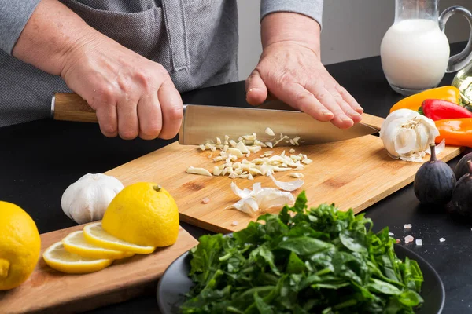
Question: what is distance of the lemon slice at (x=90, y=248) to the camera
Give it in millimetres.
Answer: 804 millimetres

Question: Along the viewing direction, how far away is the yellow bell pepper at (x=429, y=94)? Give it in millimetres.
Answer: 1127 millimetres

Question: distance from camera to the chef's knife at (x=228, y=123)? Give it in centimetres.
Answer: 105.9 centimetres

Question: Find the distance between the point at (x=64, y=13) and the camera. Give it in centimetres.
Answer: 103.6 centimetres

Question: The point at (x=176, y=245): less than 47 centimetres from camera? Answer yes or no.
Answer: no

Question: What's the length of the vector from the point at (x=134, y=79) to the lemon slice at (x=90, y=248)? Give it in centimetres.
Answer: 25.4 centimetres

